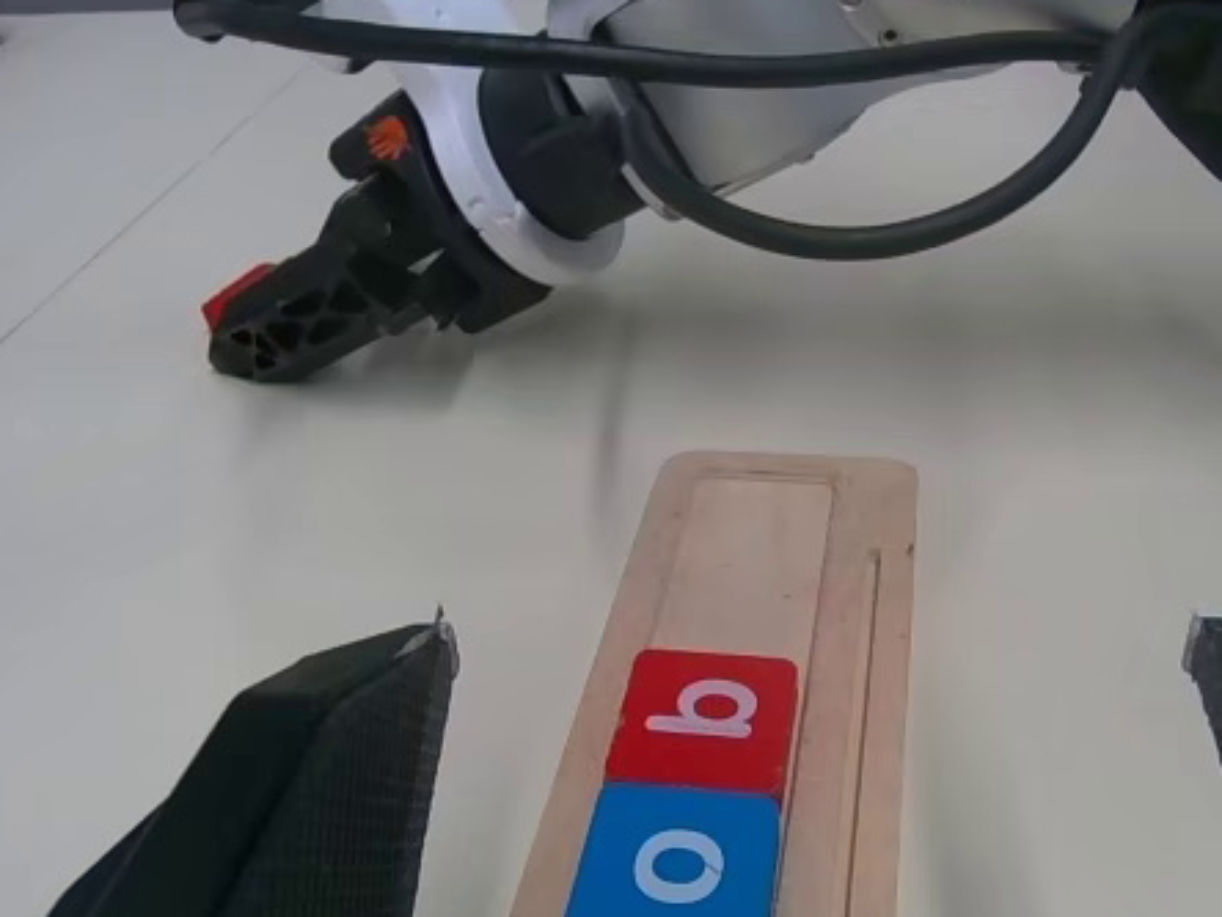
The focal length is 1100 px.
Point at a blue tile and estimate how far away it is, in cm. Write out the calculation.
Position in the image: (672, 885)
Edge pixels: (581, 857), (770, 891)
Span in the image = √((770 - 581)² + (891 - 857)²) = 192 px
Physical span ≈ 3.0 cm
Distance from the camera = focal length · physical span / span in the image = 1100 · 3.0 / 192 = 17.2 cm
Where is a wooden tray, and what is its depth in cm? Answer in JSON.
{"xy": [766, 554], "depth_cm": 23.0}
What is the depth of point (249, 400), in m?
0.296
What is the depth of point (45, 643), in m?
0.231
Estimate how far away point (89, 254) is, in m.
0.370
